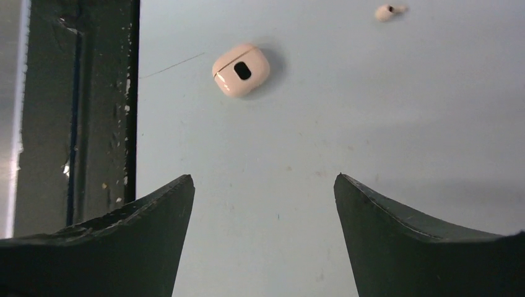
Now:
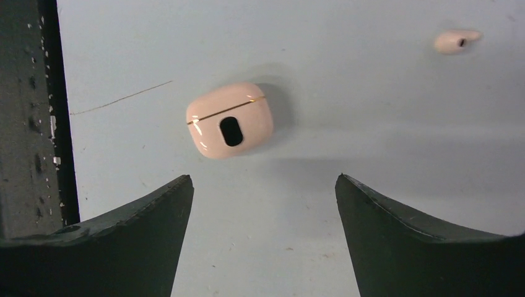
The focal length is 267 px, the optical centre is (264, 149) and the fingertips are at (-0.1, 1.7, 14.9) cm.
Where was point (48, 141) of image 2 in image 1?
[123, 95]
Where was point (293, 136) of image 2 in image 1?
[286, 81]
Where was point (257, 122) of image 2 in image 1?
[258, 63]
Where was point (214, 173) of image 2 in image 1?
[232, 112]
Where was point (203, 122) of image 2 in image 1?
[223, 71]
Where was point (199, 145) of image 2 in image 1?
[222, 87]
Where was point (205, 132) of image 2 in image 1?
[225, 77]
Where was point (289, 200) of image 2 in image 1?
[286, 127]
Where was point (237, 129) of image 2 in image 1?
[246, 69]
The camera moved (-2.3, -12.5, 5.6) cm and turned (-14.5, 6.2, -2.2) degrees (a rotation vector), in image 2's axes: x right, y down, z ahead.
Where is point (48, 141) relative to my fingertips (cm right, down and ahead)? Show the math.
Match in image 1: (123, 95)
Lens distortion: small
With the camera's turn undone = (123, 95) rotated by (14.5, -6.2, 2.2) degrees = (71, 5)
Disparity in y = 5 - 141 = -136 px
Pixels from centre = 5 - 149 = -144 px
Depth = (focal length * move down - pixels from centre * move ahead) / disparity = (267 * (-12.5) - (-144) * 5.6) / (-136) = (-3337.5 - (-806.4)) / (-136) = -2531.1 / (-136) = 18.6 cm
Right of the camera: about -15.3 cm
Down from the camera: about -0.6 cm
From the fingertips = (right, down, depth) - fingertips = (-15.3, -0.6, 18.6) - (-0.1, 1.7, 14.9) = (-15.2, -2.3, 3.7) cm
Would the fingertips close on that exact spot? no
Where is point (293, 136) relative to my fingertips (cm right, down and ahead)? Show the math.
Match in image 1: (286, 81)
Lens distortion: small
With the camera's turn undone = (286, 81) rotated by (14.5, -6.2, 2.2) degrees = (262, 3)
Disparity in y = 3 - 136 = -133 px
Pixels from centre = 3 - 149 = -146 px
Depth = (focal length * move down - pixels from centre * move ahead) / disparity = (267 * (-12.5) - (-146) * 5.6) / (-133) = (-3337.5 - (-817.6)) / (-133) = -2519.9 / (-133) = 18.9 cm
Right of the camera = (x - centre x) * depth / focal length = (293 - 264) * 18.9 / 267 = 2.1 cm
Down from the camera = (y - centre y) * depth / focal length = (136 - 149) * 18.9 / 267 = -0.9 cm
From the fingertips = (right, down, depth) - fingertips = (2.1, -0.9, 18.9) - (-0.1, 1.7, 14.9) = (2.2, -2.6, 4.0) cm
Would the fingertips close on that exact spot? no
